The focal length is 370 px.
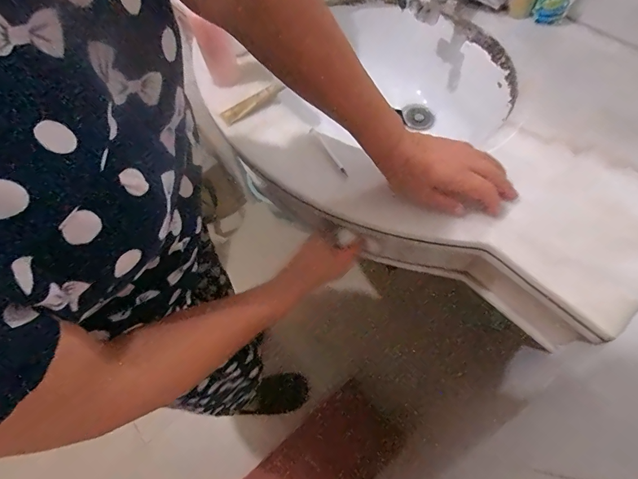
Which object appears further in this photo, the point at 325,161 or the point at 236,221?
the point at 236,221

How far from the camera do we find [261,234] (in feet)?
4.479

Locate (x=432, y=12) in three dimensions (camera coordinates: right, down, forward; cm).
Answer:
(18.5, -36.8, 59.5)

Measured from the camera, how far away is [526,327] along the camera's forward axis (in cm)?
51.0

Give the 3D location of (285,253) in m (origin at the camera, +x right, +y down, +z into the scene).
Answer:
(-0.124, 0.053, 1.367)

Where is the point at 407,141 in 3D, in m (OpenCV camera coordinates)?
(0.095, -0.105, 0.394)

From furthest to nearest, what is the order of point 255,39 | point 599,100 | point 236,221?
point 236,221 → point 599,100 → point 255,39

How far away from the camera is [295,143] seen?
50.6 centimetres

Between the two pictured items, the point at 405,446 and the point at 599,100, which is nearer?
the point at 599,100

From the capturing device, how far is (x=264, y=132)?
1.713 feet

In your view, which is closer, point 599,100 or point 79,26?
point 79,26

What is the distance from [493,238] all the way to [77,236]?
1.298ft

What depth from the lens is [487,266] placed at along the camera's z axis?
0.500 m

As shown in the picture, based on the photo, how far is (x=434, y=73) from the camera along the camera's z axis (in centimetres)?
72.1

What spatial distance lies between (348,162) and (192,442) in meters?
1.131

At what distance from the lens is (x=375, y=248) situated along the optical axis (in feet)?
1.694

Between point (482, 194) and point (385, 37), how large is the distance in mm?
505

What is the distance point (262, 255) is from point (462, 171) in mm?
1028

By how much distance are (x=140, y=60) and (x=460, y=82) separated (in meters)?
0.603

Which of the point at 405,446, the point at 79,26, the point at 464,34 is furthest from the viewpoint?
the point at 405,446

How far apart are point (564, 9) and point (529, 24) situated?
0.049 metres

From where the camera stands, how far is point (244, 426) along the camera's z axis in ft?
3.284

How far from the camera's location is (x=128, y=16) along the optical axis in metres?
0.245
